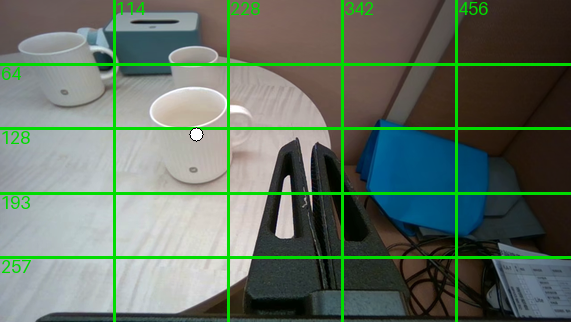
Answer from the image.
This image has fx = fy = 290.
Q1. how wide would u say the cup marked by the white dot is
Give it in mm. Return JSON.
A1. {"estimate_mm": 121}

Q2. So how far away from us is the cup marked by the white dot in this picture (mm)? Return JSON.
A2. {"estimate_mm": 327}

